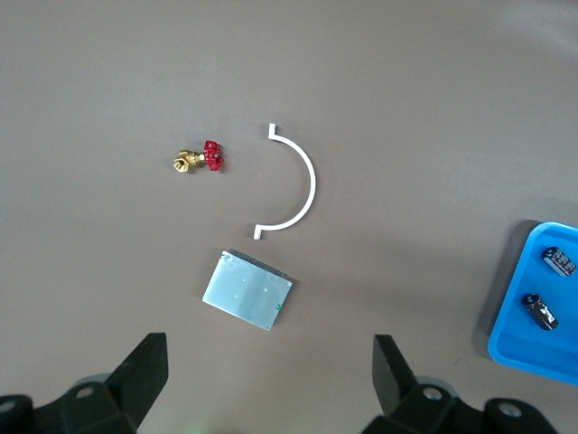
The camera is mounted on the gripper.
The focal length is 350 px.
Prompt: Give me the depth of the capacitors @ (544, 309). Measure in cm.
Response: 59.3

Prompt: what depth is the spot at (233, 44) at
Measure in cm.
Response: 58.5

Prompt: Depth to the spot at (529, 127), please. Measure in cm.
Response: 58.8

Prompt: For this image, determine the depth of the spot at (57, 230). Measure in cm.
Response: 63.4

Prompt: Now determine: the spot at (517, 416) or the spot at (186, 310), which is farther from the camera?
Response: spot at (186, 310)

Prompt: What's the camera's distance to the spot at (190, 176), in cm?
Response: 61.6

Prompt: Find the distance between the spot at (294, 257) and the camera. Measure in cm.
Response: 62.8

